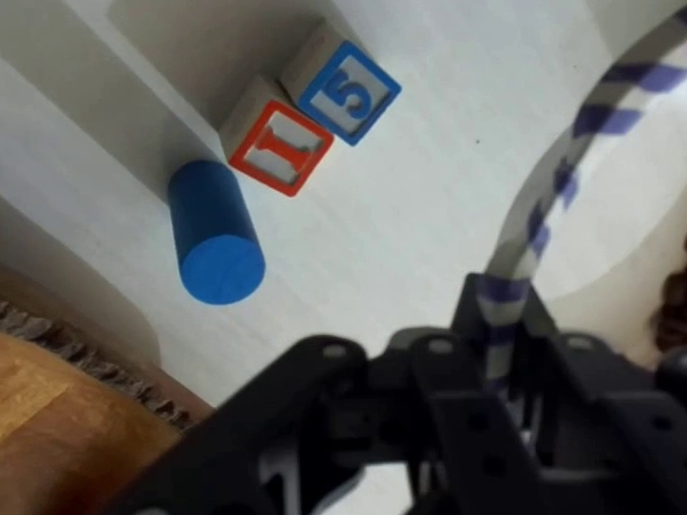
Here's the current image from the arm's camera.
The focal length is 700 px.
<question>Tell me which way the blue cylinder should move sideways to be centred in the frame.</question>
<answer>right</answer>
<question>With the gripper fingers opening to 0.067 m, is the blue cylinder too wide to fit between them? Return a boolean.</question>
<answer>false</answer>
